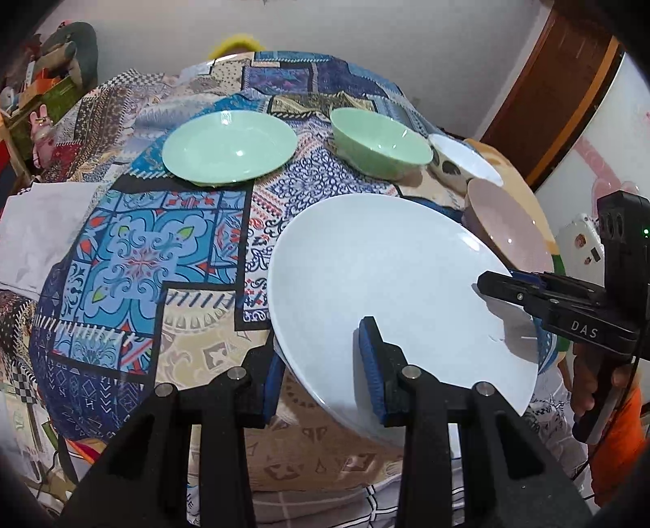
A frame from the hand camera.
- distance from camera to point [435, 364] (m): 0.128
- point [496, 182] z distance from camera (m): 0.329
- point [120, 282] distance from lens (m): 0.162
